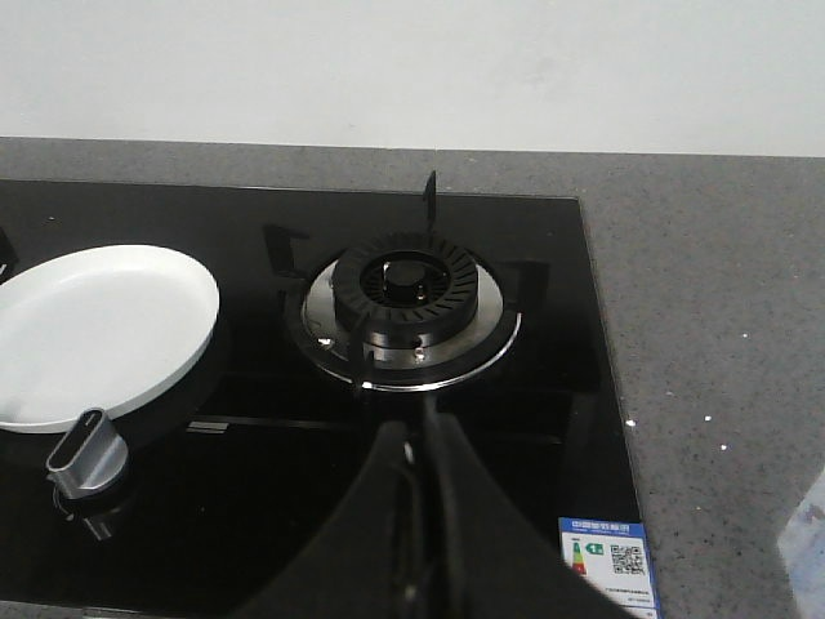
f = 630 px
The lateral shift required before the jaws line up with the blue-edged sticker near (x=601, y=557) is 9.7 centimeters to the right.
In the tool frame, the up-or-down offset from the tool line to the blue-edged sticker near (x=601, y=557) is 17.7 centimeters down.
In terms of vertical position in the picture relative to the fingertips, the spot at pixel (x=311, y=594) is further down.
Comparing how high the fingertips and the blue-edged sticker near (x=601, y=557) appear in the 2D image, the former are higher.
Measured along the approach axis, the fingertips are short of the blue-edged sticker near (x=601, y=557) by 17.0 centimeters.
